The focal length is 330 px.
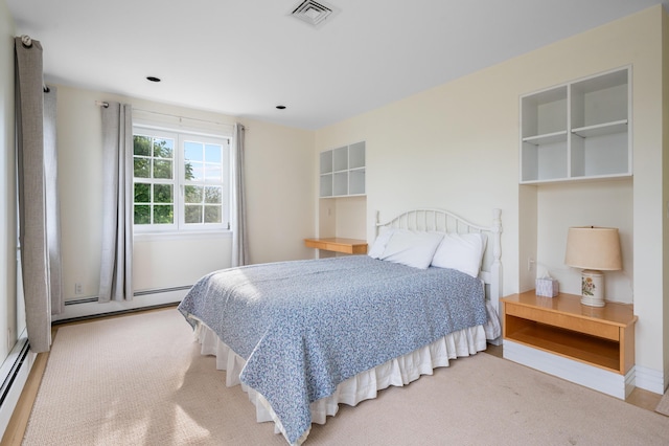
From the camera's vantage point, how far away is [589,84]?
242cm

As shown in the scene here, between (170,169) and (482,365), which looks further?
(170,169)

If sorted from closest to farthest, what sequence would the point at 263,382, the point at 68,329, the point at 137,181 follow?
the point at 263,382 → the point at 68,329 → the point at 137,181

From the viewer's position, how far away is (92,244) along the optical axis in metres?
3.61

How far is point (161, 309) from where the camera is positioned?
3951 mm

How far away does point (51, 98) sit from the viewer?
3232 mm

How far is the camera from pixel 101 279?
3580mm

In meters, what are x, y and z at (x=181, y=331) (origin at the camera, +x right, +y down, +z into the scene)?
(-1.49, 1.05, 3.22)

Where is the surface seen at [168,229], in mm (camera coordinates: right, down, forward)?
(-2054, 84, 4109)

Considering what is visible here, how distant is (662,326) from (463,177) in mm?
1745

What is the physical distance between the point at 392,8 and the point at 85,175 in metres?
3.46

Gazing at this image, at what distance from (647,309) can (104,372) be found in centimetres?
369

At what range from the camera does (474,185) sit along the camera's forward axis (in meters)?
3.09

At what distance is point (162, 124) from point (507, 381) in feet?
14.1

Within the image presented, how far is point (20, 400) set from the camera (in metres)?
1.98

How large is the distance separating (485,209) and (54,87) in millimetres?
4325

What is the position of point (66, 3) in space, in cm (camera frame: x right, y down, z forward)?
(-171, -140, 211)

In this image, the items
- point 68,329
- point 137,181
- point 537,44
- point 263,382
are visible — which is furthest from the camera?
point 137,181

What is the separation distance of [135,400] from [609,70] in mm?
3752

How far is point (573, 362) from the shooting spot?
220 centimetres

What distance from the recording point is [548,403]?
196cm

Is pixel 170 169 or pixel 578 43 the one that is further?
pixel 170 169

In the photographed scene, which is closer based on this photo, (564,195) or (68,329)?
(564,195)
